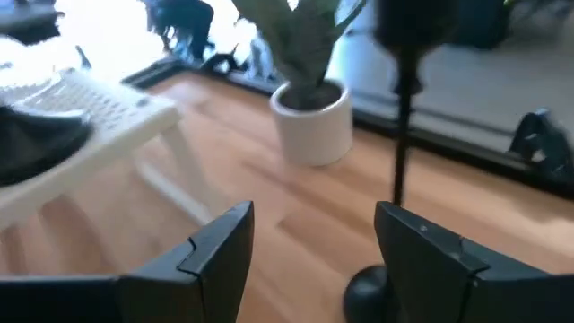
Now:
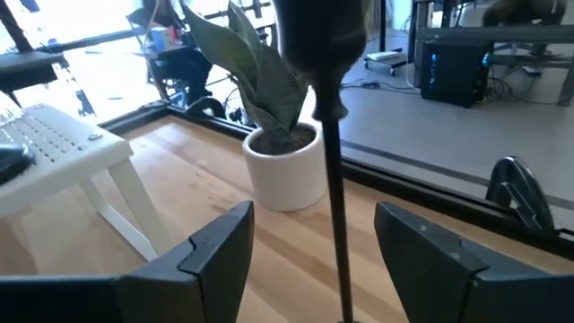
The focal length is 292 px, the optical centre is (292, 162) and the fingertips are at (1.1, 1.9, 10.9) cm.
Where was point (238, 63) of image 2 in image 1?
[270, 21]
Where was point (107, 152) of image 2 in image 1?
[160, 118]
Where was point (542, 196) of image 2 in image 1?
[569, 149]
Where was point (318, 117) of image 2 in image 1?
[395, 89]
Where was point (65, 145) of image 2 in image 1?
[115, 111]
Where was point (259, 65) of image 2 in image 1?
[292, 22]
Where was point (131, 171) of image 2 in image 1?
[180, 134]
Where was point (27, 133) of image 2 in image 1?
[73, 99]
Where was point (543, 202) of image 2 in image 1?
[569, 155]
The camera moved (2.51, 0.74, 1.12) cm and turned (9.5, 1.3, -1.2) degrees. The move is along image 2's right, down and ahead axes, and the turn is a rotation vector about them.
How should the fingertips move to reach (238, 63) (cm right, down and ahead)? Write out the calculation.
Same point in image 1: (270, 21)
Lens distortion: small
Without the rotation = (270, 21) rotated by (-9.5, -1.3, 1.2) degrees = (267, 76)
Shift in x = 267 − 238 = 29 px
Pixels from centre = 267 − 292 = -25 px
Depth = (focal length × move right − pixels from centre × move ahead) ÷ shift = (292 × 2.51 − (-25) × 1.12) ÷ 29 = (732.92 − (-28)) ÷ 29 = 760.92 ÷ 29 = 26.2 cm
Right of the camera = (x − centre x) × depth ÷ focal length = (238 − 292) × 26.2 ÷ 292 = -4.8 cm
Down from the camera = (y − centre y) × depth ÷ focal length = (63 − 162) × 26.2 ÷ 292 = -8.9 cm
Offset = (right, down, depth) − fingertips = (-4.8, -8.9, 26.2) − (1.1, 1.9, 10.9) = (-5.9, -10.8, 15.3) cm
Between the fingers? no
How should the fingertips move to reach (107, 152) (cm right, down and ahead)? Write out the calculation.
Same point in image 1: (160, 118)
Lens distortion: small
Without the rotation = (160, 118) rotated by (-9.5, -1.3, 1.2) degrees = (154, 164)
Shift in x = 154 − 107 = 47 px
Pixels from centre = 154 − 292 = -138 px
Depth = (focal length × move right − pixels from centre × move ahead) ÷ shift = (292 × 2.51 − (-138) × 1.12) ÷ 47 = (732.92 − (-154.56)) ÷ 47 = 887.48 ÷ 47 = 18.9 cm
Right of the camera ≈ -12.2 cm
Down from the camera ≈ -0.6 cm
Offset = (right, down, depth) − fingertips = (-12.2, -0.6, 18.9) − (1.1, 1.9, 10.9) = (-13.3, -2.5, 8.0) cm
Between the fingers? no
